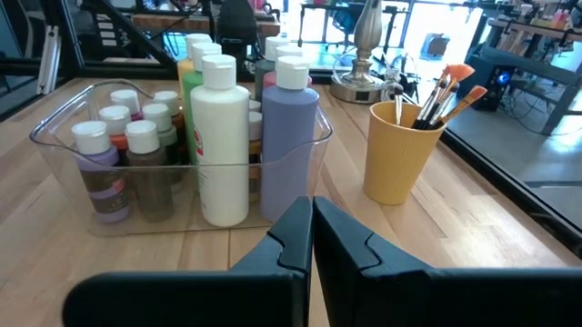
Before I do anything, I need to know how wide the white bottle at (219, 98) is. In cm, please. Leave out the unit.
4.5
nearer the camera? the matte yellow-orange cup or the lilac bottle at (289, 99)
lilac bottle
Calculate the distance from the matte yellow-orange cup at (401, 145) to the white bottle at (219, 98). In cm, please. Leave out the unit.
18.7
